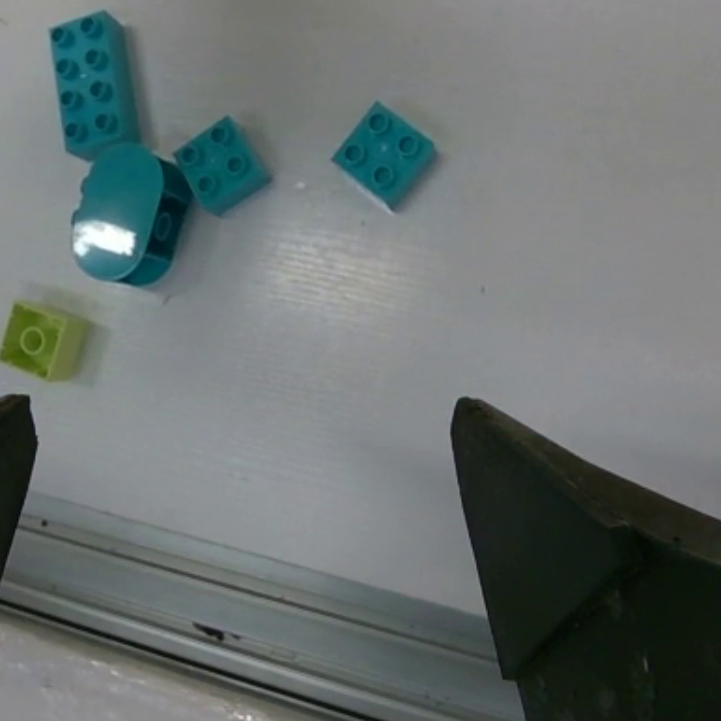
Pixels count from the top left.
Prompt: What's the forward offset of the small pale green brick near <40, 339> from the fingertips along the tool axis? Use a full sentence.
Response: The approach-axis offset between the TCP and the small pale green brick near <40, 339> is 14.2 cm.

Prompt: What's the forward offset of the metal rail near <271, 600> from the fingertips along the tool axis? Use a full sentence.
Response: The approach-axis offset between the TCP and the metal rail near <271, 600> is 4.1 cm.

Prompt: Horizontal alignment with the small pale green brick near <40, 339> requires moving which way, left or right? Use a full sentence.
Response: In this image, the small pale green brick near <40, 339> sits on the gripper's left.

